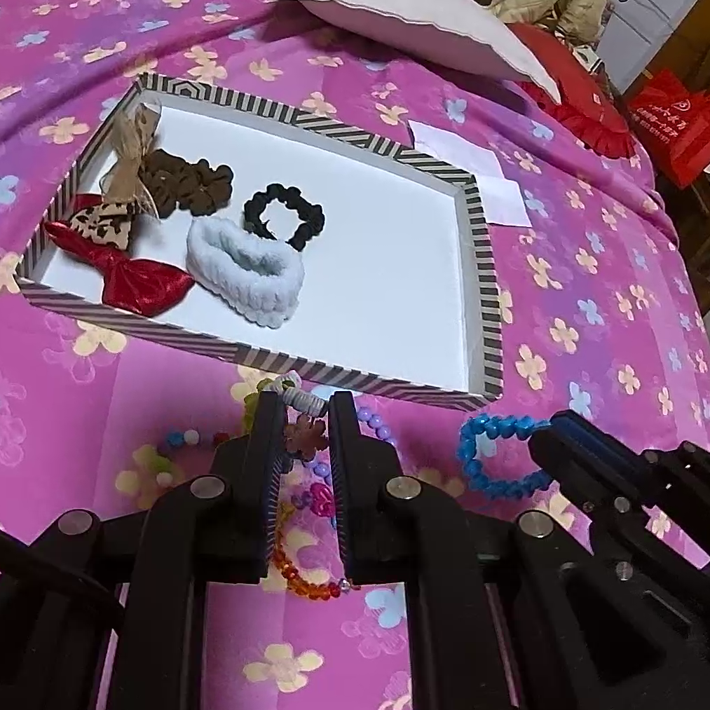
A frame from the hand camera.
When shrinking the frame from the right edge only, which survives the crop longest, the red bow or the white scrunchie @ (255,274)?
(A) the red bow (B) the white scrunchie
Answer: (A) the red bow
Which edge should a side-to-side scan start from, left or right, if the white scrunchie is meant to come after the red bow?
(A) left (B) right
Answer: (A) left
